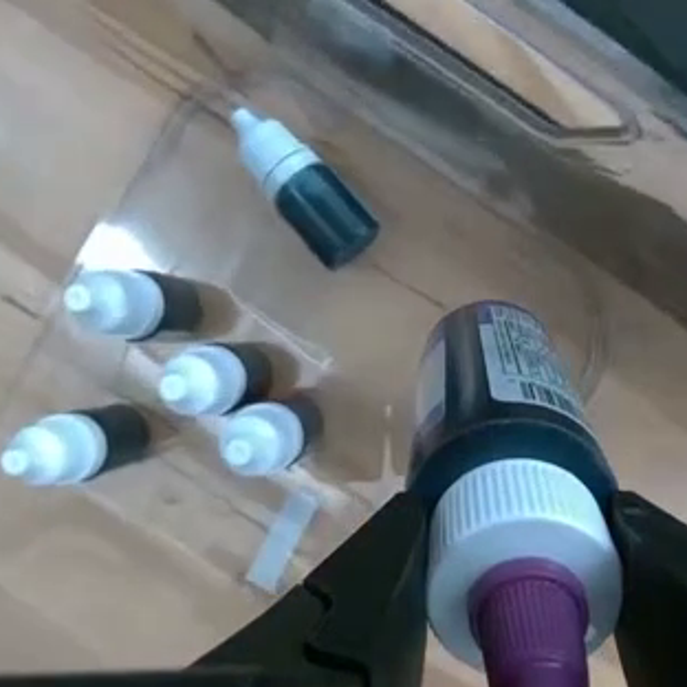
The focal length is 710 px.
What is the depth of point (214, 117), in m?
0.205
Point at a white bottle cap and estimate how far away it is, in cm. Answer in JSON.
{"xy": [263, 432], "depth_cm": 17.1}
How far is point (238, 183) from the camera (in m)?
0.206
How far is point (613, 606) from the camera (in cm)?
9.2
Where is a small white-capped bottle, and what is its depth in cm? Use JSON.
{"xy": [131, 304], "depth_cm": 16.8}
